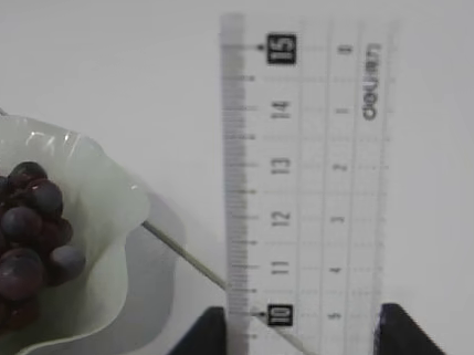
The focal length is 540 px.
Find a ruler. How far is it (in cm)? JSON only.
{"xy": [308, 83], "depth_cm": 9.6}
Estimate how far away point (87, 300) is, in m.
0.28
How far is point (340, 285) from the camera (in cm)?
11.0
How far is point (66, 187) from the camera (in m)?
0.34
